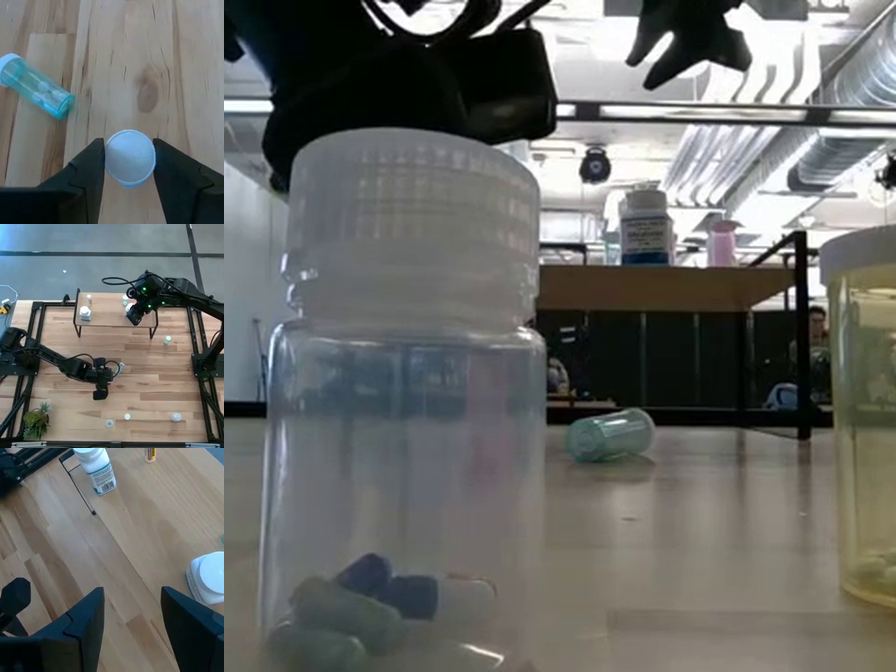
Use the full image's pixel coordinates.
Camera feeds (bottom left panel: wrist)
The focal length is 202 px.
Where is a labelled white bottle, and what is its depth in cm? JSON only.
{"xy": [97, 470], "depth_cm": 26.7}
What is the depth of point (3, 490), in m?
0.530
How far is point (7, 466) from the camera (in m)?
0.509
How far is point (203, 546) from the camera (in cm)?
26.9
